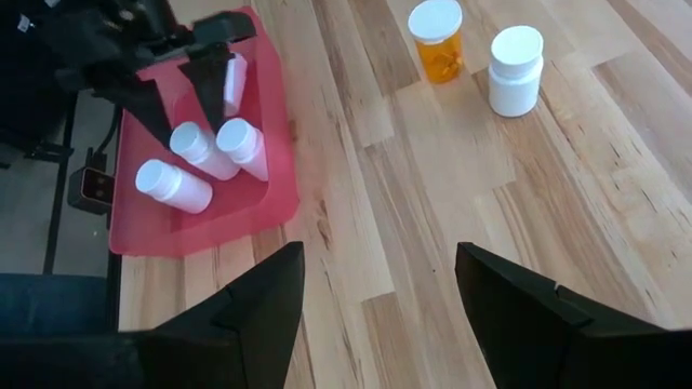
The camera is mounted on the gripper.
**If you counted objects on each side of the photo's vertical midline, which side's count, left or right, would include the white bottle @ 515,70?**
right

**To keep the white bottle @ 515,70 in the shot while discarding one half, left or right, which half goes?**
left

